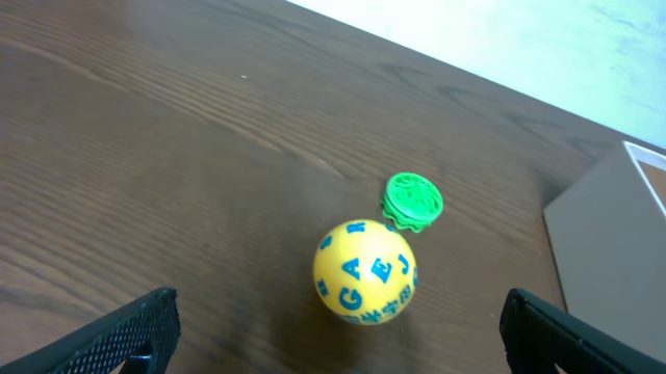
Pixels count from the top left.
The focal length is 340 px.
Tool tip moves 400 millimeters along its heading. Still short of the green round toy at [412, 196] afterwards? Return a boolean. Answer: False
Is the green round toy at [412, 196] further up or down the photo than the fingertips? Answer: The green round toy at [412, 196] is further up in the photo.
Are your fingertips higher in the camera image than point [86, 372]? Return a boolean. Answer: True.
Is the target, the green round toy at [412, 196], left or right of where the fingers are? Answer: For the green round toy at [412, 196], it's right.
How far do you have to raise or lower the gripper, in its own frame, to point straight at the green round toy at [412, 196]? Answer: Move the gripper 63 millimeters down.
